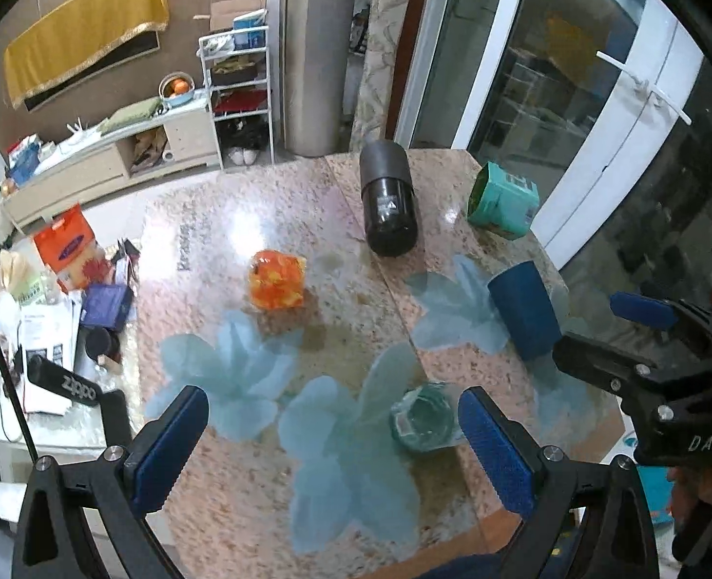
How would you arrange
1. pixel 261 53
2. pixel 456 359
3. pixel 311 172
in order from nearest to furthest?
pixel 456 359 < pixel 311 172 < pixel 261 53

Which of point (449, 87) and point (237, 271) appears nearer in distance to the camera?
point (237, 271)

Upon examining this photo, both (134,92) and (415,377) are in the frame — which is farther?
(134,92)

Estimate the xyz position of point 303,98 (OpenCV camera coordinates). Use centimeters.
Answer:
(-25.4, -98.6, 129.9)

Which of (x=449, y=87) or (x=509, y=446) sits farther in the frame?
(x=449, y=87)

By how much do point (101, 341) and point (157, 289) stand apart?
387mm

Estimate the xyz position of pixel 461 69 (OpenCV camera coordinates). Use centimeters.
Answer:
(58.1, -117.7, 120.3)

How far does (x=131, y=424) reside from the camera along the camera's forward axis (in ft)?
1.489

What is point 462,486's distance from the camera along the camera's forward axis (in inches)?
10.11

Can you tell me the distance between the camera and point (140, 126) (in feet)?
3.616

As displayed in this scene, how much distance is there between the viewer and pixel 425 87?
126.8cm

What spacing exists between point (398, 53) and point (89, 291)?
1.569 m

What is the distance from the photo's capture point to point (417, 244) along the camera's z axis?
415 mm

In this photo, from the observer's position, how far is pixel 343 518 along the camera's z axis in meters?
0.230

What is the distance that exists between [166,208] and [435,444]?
1.618 ft

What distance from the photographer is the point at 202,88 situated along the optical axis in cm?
126.2

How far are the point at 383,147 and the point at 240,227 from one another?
0.236 metres

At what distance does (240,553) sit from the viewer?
0.629ft

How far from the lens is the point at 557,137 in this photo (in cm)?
187.1

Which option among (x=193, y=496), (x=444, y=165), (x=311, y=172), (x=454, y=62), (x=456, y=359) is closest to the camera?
(x=193, y=496)

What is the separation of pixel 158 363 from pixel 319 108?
1.515 metres

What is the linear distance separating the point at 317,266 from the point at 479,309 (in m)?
0.219

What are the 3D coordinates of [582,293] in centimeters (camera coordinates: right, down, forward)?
(68.5, 0.3, 71.4)
